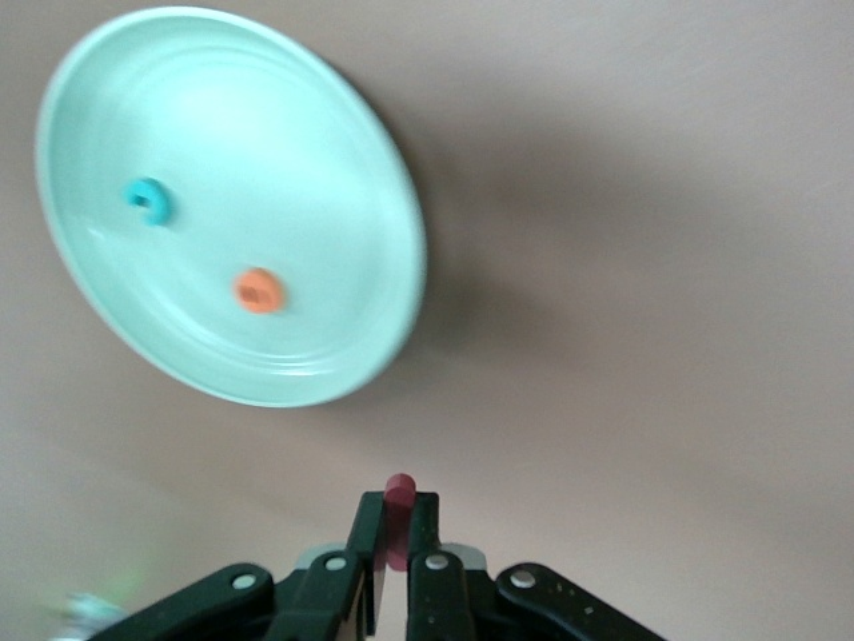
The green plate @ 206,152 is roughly 19.5 cm across.
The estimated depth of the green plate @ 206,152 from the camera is 25.4 cm.
